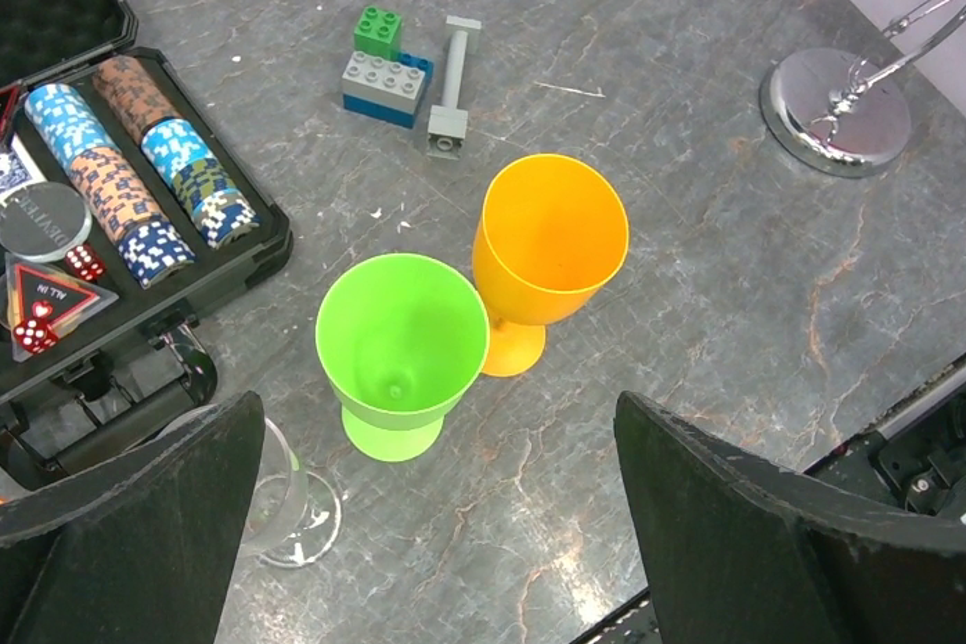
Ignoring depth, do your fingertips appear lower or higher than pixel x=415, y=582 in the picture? higher
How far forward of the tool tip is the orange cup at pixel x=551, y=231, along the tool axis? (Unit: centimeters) roughly 20.8 centimeters
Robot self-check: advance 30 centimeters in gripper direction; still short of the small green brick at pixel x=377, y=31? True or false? true
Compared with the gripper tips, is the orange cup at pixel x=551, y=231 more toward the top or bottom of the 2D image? top
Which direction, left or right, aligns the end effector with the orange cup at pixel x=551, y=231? right
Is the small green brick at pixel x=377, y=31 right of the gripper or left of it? left
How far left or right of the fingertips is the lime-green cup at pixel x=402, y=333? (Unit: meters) 0.026 meters left
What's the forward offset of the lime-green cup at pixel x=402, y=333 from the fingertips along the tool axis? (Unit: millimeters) roughly 150 millimeters
